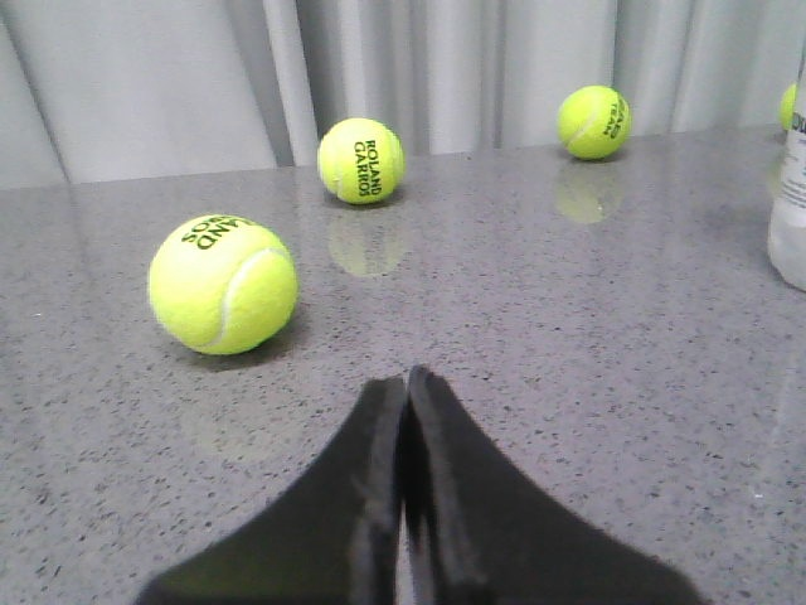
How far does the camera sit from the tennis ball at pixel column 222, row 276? In this image, the depth of the tennis ball at pixel column 222, row 276 is roughly 27.6 centimeters.
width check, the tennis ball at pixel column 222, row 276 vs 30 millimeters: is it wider yes
